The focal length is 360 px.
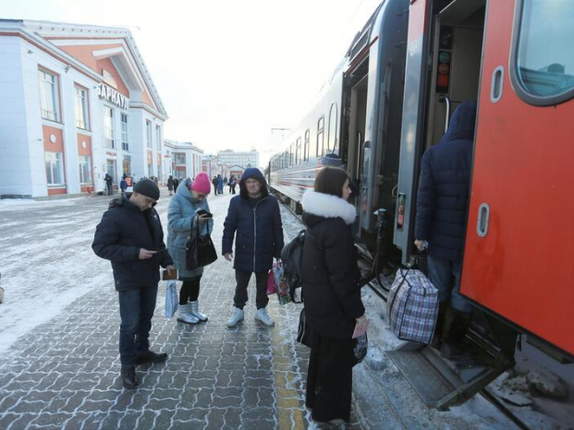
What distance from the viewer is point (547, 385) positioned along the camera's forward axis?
8.40 ft

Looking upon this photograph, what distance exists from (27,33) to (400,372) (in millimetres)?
25339

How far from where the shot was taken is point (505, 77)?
2073mm

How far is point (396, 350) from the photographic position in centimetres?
313

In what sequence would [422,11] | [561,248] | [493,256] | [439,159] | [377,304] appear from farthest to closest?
[377,304]
[422,11]
[439,159]
[493,256]
[561,248]

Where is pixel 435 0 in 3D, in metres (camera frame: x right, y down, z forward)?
(1.35, -1.95, 3.23)

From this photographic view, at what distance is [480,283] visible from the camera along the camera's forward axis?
7.25 feet

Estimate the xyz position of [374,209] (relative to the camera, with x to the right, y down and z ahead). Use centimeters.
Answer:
(111, -6, 452)

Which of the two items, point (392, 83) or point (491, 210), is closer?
point (491, 210)

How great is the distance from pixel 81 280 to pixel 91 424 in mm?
3813

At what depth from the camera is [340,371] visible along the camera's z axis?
7.91 feet

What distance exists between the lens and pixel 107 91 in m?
30.8

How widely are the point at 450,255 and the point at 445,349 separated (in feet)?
2.56

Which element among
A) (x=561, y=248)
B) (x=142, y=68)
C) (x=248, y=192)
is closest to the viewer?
(x=561, y=248)

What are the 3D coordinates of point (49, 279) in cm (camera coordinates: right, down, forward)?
(-384, 104, 577)

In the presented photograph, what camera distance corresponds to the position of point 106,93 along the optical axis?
30627 millimetres

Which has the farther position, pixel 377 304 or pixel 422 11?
pixel 377 304

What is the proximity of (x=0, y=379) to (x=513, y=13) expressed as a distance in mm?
4580

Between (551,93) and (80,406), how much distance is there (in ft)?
11.9

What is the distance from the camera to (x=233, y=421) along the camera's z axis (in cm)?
255

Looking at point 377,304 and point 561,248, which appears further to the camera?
point 377,304

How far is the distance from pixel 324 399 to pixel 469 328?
63.4 inches

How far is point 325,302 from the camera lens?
2305 millimetres
